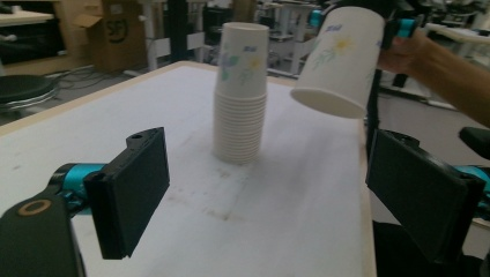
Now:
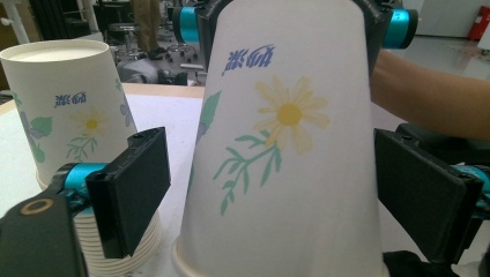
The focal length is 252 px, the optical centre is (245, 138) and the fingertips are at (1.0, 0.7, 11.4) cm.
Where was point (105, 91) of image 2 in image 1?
[263, 49]
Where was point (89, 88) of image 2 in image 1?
[258, 45]
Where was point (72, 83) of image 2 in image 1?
[252, 41]
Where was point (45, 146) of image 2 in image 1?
[231, 71]
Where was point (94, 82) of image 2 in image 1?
[260, 43]
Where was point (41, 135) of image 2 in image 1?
[230, 65]
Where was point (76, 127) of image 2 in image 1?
[247, 64]
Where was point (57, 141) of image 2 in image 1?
[237, 69]
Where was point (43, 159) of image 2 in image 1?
[226, 78]
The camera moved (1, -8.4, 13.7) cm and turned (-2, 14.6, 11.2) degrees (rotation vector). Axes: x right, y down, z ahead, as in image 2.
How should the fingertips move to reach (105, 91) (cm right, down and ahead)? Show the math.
Match in image 1: (263, 49)
Lens distortion: small
With the camera's turn undone = (263, 49) rotated by (2, -14.6, -11.2) degrees = (179, 41)
Shift in x = 179 - 105 = 74 px
Pixels from centre = 179 - 245 = -66 px
Depth = (focal length * move right - pixels from centre * move ahead) / shift = (252 * 1 - (-66) * 13.7) / 74 = (252 - (-904.2)) / 74 = 1156.2 / 74 = 15.6 cm
Right of the camera = (x - centre x) * depth / focal length = (105 - 245) * 15.6 / 252 = -8.7 cm
Down from the camera = (y - centre y) * depth / focal length = (91 - 138) * 15.6 / 252 = -2.9 cm
Offset = (right, down, depth) - fingertips = (-8.7, -2.9, 15.6) - (1.0, 0.7, 11.4) = (-9.7, -3.6, 4.2) cm
Between the fingers? no
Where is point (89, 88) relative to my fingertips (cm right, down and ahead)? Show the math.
Match in image 1: (258, 45)
Lens distortion: small
With the camera's turn undone = (258, 45) rotated by (2, -14.6, -11.2) degrees = (173, 38)
Shift in x = 173 - 89 = 84 px
Pixels from centre = 173 - 245 = -72 px
Depth = (focal length * move right - pixels from centre * move ahead) / shift = (252 * 1 - (-72) * 13.7) / 84 = (252 - (-986.4)) / 84 = 1238.4 / 84 = 14.7 cm
Right of the camera = (x - centre x) * depth / focal length = (89 - 245) * 14.7 / 252 = -9.1 cm
Down from the camera = (y - centre y) * depth / focal length = (88 - 138) * 14.7 / 252 = -2.9 cm
Offset = (right, down, depth) - fingertips = (-9.1, -2.9, 14.7) - (1.0, 0.7, 11.4) = (-10.1, -3.6, 3.3) cm
Between the fingers? no
